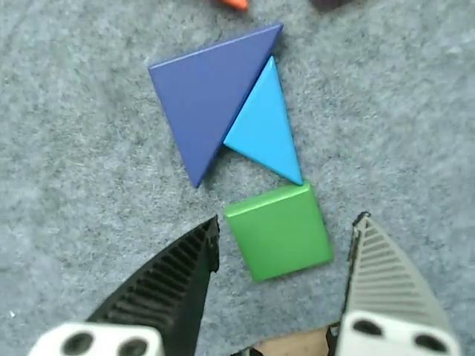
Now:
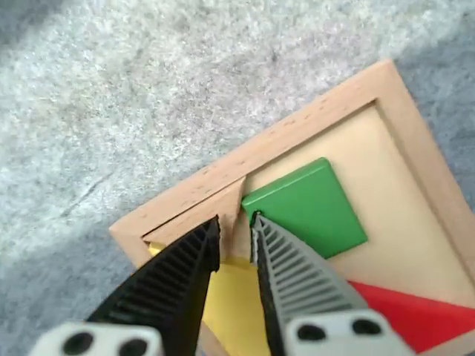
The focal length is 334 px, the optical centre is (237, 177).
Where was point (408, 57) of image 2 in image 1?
out of view
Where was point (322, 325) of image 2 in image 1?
on the gripper
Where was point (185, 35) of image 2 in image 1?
out of view
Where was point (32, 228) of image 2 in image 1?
out of view
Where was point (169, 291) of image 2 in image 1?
on the gripper
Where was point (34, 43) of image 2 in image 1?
out of view
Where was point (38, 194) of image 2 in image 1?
out of view
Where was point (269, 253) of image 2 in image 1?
on the gripper
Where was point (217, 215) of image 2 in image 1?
moved
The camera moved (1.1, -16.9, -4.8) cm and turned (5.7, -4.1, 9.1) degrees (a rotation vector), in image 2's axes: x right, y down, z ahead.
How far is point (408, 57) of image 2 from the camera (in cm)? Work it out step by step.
Match in image 1: out of view, so can't triangulate
Depth ~ 11.7 cm
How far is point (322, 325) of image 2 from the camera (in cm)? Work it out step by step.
Match in image 1: it moves with the camera, so can't triangulate
Depth ~ 7.4 cm
